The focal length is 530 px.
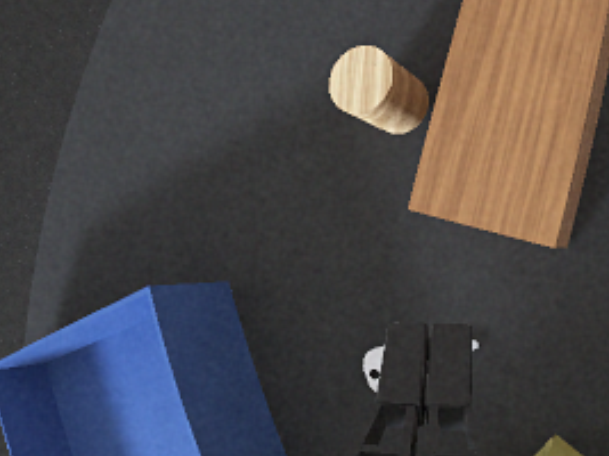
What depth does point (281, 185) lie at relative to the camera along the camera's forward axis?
0.220 meters

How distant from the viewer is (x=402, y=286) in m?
0.190

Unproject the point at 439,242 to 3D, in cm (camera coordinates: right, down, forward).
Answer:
(4.7, 0.5, 18.3)

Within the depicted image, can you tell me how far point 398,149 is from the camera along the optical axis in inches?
7.57

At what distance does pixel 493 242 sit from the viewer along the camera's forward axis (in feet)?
0.563

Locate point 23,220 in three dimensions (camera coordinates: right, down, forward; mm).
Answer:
(-1255, -12, 2169)

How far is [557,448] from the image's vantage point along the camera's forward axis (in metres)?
0.148

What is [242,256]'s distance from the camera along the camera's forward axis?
23.0cm

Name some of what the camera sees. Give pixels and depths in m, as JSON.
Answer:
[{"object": "tray", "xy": [137, 454], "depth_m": 0.268}, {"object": "cylinder", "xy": [377, 90], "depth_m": 0.161}]

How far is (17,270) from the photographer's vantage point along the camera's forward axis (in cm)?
219.8

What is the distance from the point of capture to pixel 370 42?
0.201 meters
